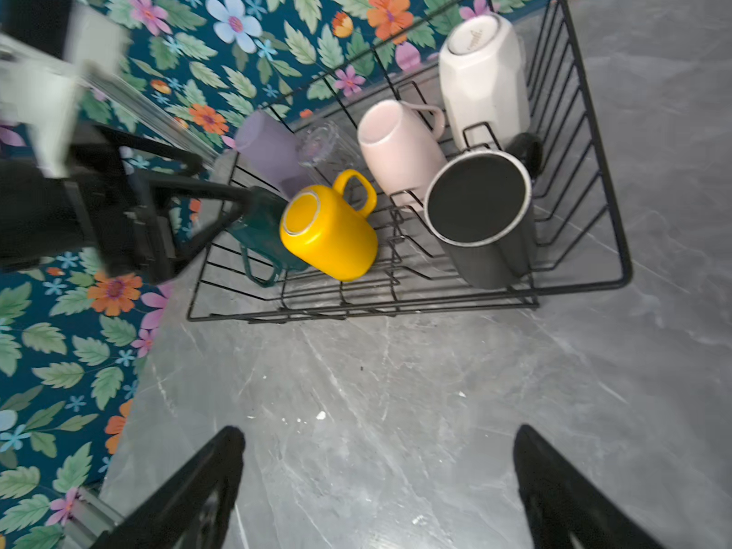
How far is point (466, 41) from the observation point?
0.889 ft

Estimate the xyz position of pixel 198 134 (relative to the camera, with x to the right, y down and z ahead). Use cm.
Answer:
(-43.1, -34.1, 79.8)

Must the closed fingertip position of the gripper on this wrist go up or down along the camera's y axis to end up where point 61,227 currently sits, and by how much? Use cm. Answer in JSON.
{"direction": "up", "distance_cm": 7.4}

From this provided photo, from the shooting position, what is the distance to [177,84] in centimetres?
66.4

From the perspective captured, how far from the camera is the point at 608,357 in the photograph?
25.5 centimetres

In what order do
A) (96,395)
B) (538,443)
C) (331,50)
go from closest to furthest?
(538,443)
(331,50)
(96,395)

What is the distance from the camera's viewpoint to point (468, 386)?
30.6 centimetres

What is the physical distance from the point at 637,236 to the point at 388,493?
32.9 centimetres

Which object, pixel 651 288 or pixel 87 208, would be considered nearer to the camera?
pixel 87 208

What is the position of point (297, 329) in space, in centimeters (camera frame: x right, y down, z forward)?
(-9.9, 7.5, 45.4)

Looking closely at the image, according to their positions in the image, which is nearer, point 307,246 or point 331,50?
point 307,246

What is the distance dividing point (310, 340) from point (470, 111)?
1.070 feet

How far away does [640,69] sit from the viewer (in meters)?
0.315

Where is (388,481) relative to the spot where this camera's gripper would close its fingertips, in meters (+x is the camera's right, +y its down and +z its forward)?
(0.021, 0.149, 0.222)

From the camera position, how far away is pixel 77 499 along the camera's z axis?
2.006 feet

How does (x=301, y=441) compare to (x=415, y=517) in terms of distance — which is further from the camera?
(x=301, y=441)

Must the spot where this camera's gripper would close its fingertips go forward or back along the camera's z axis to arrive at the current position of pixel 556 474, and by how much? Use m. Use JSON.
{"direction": "back", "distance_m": 0.022}

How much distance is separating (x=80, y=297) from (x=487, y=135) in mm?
793

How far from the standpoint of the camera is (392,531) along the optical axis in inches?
11.87

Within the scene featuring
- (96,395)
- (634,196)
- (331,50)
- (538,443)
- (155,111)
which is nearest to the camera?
(538,443)

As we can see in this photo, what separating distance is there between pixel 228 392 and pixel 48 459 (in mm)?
409

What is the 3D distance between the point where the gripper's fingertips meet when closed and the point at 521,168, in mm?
206

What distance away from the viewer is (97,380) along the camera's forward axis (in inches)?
25.72

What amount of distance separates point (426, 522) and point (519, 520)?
3.22 inches

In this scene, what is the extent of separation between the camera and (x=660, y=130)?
0.286 m

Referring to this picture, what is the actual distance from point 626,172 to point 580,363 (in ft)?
0.596

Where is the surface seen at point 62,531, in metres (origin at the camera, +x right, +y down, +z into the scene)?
(-0.555, 0.439, 0.596)
